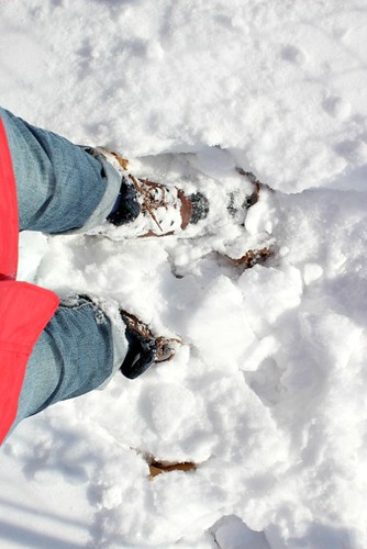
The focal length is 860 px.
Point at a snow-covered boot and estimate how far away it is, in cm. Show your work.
Location: (152, 204)
Edges: (96, 149), (197, 222)
Span in pixels = √((197 − 96)² + (222 − 149)²) = 125 px
Actual span ≈ 22.9 cm
Depth = focal length × actual span / span in pixels = 860 × 22.9 / 125 = 157.6 cm
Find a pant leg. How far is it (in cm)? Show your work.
Location: (70, 357)
Edges: (13, 427), (107, 316)
Span in pixels = √((107 − 13)² + (427 − 316)²) = 145 px
Actual span ≈ 23.6 cm
Depth = focal length × actual span / span in pixels = 860 × 23.6 / 145 = 140.0 cm
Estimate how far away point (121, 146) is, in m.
1.604
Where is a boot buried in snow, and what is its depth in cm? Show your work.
Location: (144, 347)
Edges: (130, 313), (149, 366)
Span in pixels = √((149 − 130)² + (366 − 313)²) = 56 px
Actual span ≈ 10.3 cm
Depth = focal length × actual span / span in pixels = 860 × 10.3 / 56 = 158.2 cm
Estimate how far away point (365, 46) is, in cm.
160.3
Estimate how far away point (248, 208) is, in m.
1.687
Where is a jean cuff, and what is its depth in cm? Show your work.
Location: (107, 195)
Edges: (95, 227), (108, 161)
Span in pixels = √((108 − 95)² + (227 − 161)²) = 67 px
Actual span ≈ 11.4 cm
Depth = focal length × actual span / span in pixels = 860 × 11.4 / 67 = 146.3 cm
